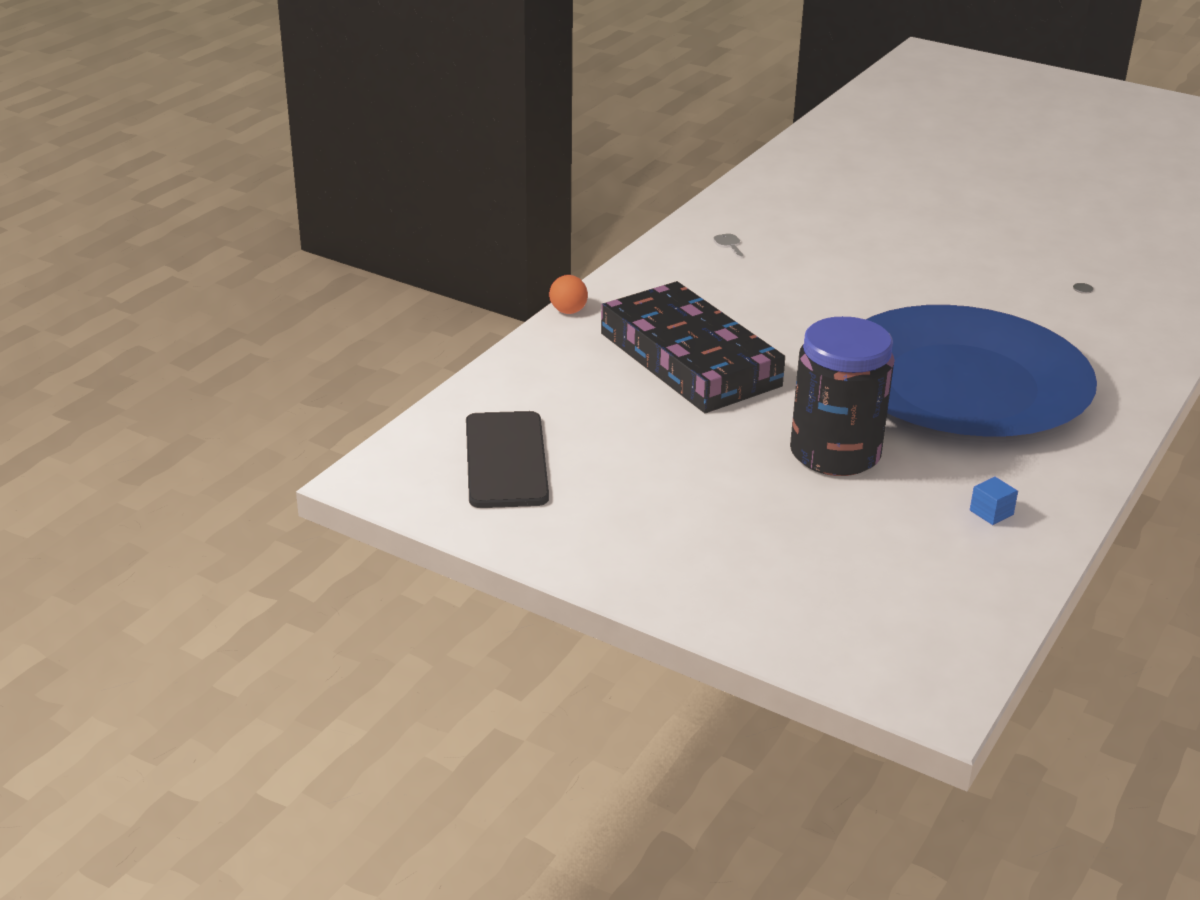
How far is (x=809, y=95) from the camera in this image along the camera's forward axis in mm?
3395

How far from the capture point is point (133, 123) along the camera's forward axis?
3.64m

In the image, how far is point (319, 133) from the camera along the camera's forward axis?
2.96 metres

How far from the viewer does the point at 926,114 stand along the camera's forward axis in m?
2.16

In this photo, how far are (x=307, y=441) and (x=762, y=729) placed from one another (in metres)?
0.93

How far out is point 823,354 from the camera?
1.39 m

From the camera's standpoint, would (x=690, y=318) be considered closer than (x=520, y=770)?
Yes

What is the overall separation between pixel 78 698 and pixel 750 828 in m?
0.87

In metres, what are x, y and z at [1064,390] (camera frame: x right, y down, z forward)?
(0.444, -0.057, 1.554)

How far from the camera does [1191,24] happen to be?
431.3 cm

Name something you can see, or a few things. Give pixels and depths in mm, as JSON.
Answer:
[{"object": "cube", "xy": [993, 500], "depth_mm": 1379}, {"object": "key", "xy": [728, 243], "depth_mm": 1822}]

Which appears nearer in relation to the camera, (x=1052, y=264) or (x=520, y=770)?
(x=1052, y=264)

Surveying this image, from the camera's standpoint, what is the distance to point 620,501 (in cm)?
141.1

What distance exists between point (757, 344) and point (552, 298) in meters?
0.23

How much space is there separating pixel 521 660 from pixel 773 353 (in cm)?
75.6

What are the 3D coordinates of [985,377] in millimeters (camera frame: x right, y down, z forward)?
(376, -71, 1587)

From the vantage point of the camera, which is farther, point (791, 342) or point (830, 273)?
point (830, 273)

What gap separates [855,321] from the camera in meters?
1.43
